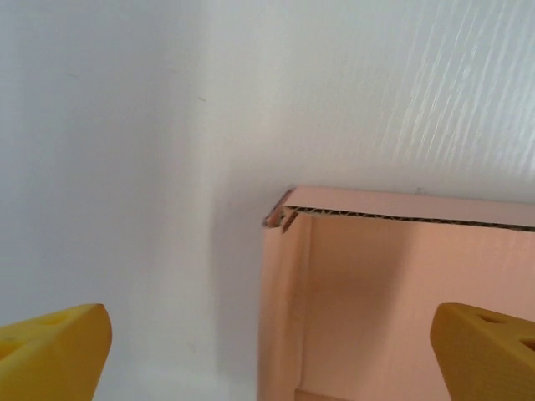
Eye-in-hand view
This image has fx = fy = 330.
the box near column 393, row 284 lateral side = Right
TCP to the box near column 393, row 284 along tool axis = 3 centimetres
